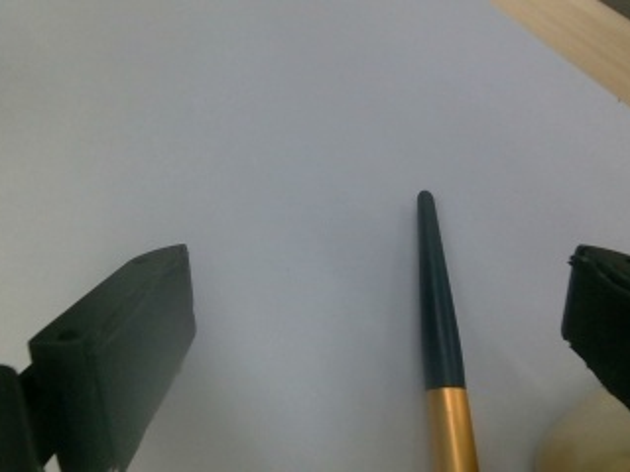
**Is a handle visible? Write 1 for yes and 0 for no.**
1

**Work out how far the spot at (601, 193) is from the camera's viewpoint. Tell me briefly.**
Maybe 222 millimeters.

